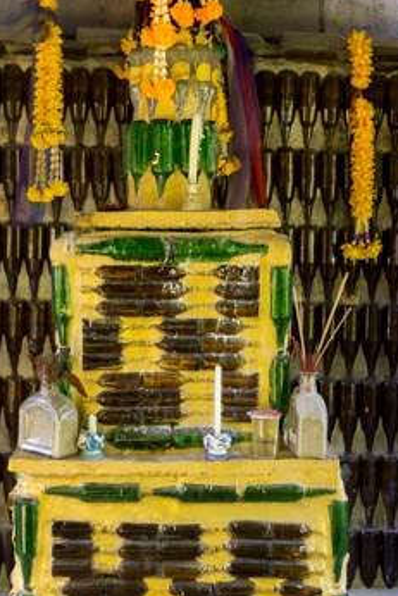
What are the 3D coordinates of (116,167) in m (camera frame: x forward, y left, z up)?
(5.58, 0.46, 0.72)

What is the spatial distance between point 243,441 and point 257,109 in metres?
2.14

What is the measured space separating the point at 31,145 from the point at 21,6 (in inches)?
50.5

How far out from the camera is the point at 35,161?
502cm

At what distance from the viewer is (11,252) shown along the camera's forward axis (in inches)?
218

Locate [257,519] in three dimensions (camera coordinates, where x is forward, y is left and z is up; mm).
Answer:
(3400, -196, -742)

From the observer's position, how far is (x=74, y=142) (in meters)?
5.57

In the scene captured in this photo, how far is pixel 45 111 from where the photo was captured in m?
4.62

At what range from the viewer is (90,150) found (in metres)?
5.57

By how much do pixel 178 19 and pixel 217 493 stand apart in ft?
5.60

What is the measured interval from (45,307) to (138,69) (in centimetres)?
212

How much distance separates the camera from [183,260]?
3620 millimetres

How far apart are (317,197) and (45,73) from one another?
1.77m

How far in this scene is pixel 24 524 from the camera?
3309mm

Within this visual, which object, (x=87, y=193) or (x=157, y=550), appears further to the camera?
(x=87, y=193)

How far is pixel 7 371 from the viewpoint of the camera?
556 cm

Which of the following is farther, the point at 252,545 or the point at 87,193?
the point at 87,193

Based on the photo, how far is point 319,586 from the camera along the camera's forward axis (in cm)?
340

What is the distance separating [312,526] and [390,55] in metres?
3.16

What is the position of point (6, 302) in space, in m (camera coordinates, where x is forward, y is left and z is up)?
(5.54, 1.06, -0.02)

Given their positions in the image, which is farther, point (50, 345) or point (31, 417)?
point (50, 345)
